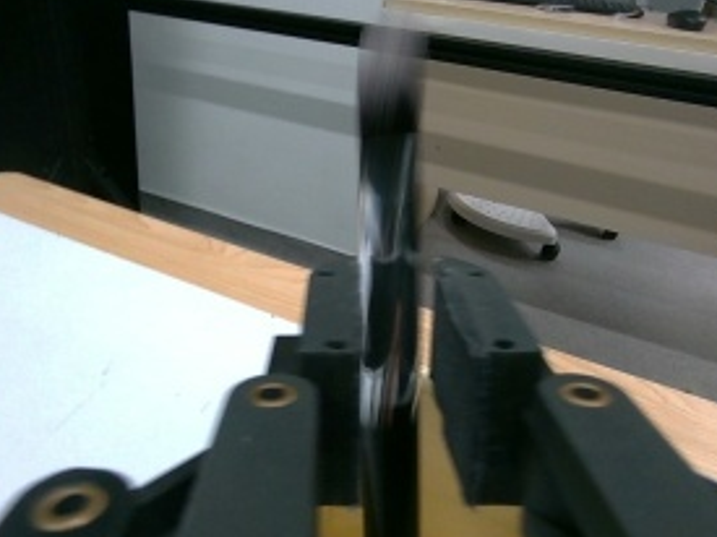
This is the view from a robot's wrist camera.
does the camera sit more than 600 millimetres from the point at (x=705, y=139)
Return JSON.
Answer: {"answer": true}
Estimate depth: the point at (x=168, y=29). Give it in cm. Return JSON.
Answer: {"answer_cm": 157.7}
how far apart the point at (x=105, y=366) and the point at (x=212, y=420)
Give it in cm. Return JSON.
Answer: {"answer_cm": 7.7}
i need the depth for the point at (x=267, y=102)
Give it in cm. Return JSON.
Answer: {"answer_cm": 152.0}
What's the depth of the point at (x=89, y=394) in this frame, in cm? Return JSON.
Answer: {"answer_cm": 29.4}
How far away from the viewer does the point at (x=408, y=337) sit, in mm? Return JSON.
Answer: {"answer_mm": 83}
